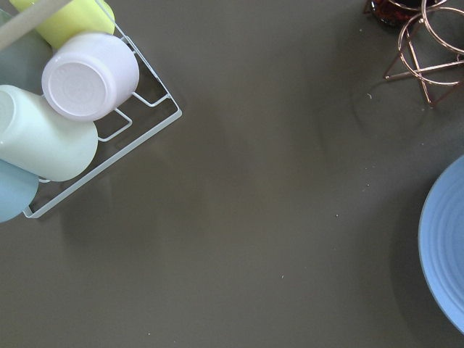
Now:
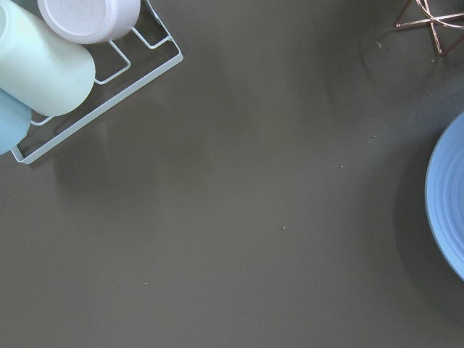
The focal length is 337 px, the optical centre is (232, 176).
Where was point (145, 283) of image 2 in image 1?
[149, 335]
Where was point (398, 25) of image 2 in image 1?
[387, 76]
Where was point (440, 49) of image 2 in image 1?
[429, 99]
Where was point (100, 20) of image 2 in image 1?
[100, 101]
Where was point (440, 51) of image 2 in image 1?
[429, 101]
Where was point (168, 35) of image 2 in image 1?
[167, 93]
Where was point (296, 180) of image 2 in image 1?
[293, 230]
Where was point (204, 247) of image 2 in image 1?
[206, 298]
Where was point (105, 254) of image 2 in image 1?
[111, 306]
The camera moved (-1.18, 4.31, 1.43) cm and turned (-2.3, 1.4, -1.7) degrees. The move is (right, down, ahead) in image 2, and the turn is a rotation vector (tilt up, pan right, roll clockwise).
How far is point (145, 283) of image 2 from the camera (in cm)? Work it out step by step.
Same point in image 1: (149, 335)
Lens distortion: small
Corrected for the turn = (149, 335) rotated by (2.3, -1.4, 1.7) degrees = (137, 317)
Disparity in y = 317 - 283 = 34 px
Pixels from centre = 317 - 176 = 141 px
Depth = (focal length * move down - pixels from centre * move ahead) / disparity = (337 * 4.31 - 141 * 1.43) / 34 = (1452.47 - 201.63) / 34 = 1250.84 / 34 = 36.8 cm
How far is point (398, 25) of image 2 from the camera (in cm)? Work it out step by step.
Same point in image 1: (387, 76)
Lens distortion: small
Corrected for the turn = (387, 76) rotated by (2.3, -1.4, 1.7) degrees = (382, 67)
Disparity in y = 67 - 25 = 42 px
Pixels from centre = 67 - 176 = -109 px
Depth = (focal length * move down - pixels from centre * move ahead) / disparity = (337 * 4.31 - (-109) * 1.43) / 42 = (1452.47 - (-155.87)) / 42 = 1608.34 / 42 = 38.3 cm
